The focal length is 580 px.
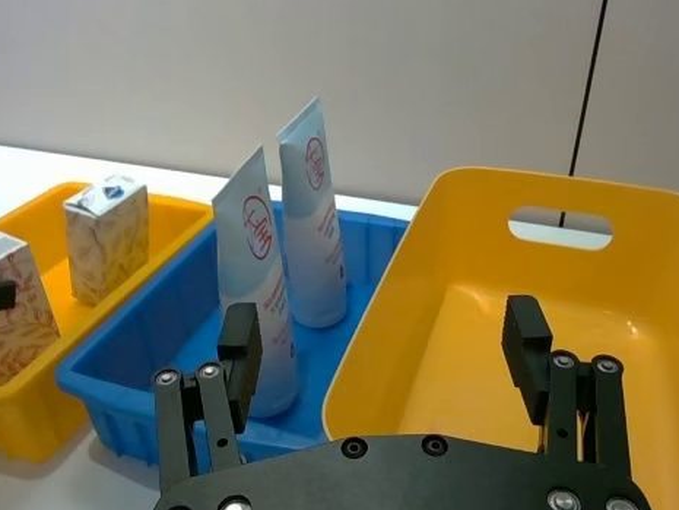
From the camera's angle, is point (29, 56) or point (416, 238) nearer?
point (416, 238)

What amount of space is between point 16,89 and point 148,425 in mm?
576

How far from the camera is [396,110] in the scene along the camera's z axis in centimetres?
57.8

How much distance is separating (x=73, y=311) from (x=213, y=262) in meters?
0.124

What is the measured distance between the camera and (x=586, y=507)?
0.105 metres

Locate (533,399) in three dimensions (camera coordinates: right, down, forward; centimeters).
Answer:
(5.2, 3.9, 15.3)

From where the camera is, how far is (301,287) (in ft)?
1.420

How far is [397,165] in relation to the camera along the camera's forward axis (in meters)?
0.613

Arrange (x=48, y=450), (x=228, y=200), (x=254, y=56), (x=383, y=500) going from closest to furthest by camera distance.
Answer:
(x=383, y=500) → (x=228, y=200) → (x=48, y=450) → (x=254, y=56)

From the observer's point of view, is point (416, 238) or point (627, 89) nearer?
point (416, 238)

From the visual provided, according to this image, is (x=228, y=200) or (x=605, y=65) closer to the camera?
(x=228, y=200)

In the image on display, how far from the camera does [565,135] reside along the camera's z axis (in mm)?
534

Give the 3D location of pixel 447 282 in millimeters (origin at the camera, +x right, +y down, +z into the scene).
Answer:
(92, 23, 485)

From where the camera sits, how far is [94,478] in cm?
35.7

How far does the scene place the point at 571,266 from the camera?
44.2 cm

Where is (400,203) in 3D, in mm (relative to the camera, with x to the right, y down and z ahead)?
(69, -57, 640)

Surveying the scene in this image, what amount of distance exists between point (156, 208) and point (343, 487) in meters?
0.431

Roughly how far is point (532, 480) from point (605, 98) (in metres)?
0.476

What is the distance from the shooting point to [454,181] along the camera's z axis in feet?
1.460

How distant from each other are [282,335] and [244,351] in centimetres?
18.9

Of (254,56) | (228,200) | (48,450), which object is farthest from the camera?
(254,56)

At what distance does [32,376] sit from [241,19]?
399 mm

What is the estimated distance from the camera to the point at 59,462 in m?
0.367
